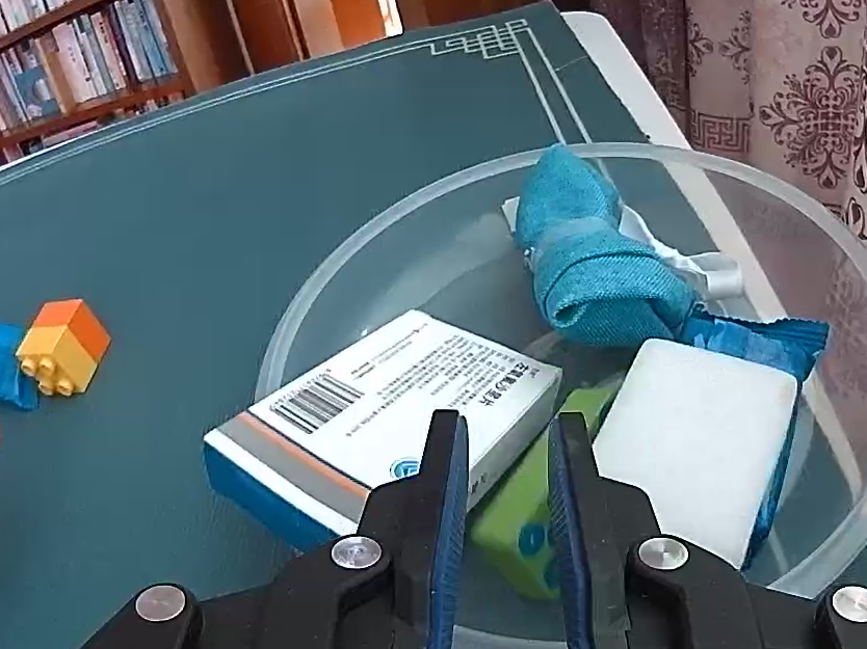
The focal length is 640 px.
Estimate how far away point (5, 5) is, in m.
1.151
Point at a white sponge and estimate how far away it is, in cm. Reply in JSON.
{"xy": [699, 423], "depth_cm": 15.1}
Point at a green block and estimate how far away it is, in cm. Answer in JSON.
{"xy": [508, 526], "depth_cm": 16.7}
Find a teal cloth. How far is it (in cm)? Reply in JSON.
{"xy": [601, 287], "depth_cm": 20.0}
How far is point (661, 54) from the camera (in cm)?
83.1
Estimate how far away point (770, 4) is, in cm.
48.7
